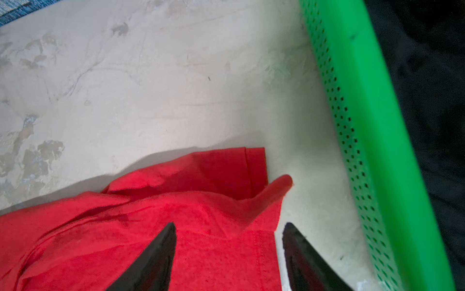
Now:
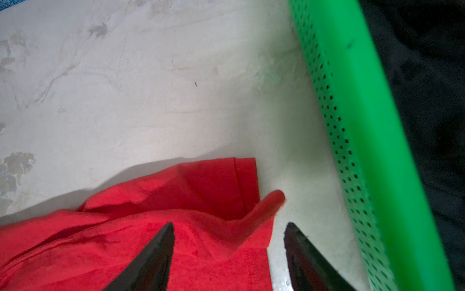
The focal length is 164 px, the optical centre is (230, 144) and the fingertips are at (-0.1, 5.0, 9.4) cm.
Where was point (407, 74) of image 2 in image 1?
[413, 66]
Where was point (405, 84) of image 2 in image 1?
[410, 75]
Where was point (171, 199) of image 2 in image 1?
[186, 183]
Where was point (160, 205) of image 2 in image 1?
[176, 188]
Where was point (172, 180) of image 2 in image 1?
[187, 167]
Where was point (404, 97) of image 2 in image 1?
[409, 88]
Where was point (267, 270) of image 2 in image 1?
[275, 253]
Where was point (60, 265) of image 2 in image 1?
[88, 240]
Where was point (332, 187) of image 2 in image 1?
[338, 177]
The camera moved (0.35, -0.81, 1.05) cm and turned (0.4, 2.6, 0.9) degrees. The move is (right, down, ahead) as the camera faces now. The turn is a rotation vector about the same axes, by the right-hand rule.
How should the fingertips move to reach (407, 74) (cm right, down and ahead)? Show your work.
Match in image 1: (413, 66)
Lens distortion: small
Without the rotation = (413, 66) rotated by (-0.4, -2.6, -0.9) degrees = (395, 68)
Shift in x = 395 - 407 = -12 px
Pixels from centre = 395 - 230 = 165 px
Depth = (focal length × move right - pixels from centre × move ahead) / shift = (164 × 0.35 - 165 × 1.05) / (-12) = (57.4 - 173.25) / (-12) = -115.85 / (-12) = 9.7 cm
Right of the camera ≈ 10.6 cm
Down from the camera ≈ -3.9 cm
Offset = (right, down, depth) - fingertips = (10.6, -3.9, 9.7) - (-0.1, 5.0, 9.4) = (10.7, -8.9, 0.3) cm
Would closing now pinch that exact spot? no
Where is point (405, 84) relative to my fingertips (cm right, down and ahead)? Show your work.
Match in image 1: (410, 75)
Lens distortion: small
Without the rotation = (410, 75) rotated by (-0.4, -2.6, -0.9) degrees = (393, 77)
Shift in x = 393 - 405 = -12 px
Pixels from centre = 393 - 230 = 163 px
Depth = (focal length × move right - pixels from centre × move ahead) / shift = (164 × 0.35 - 163 × 1.05) / (-12) = (57.4 - 171.15) / (-12) = -113.75 / (-12) = 9.5 cm
Right of the camera ≈ 10.3 cm
Down from the camera ≈ -3.3 cm
Offset = (right, down, depth) - fingertips = (10.3, -3.3, 9.5) - (-0.1, 5.0, 9.4) = (10.4, -8.3, 0.1) cm
Would closing now pinch that exact spot? no
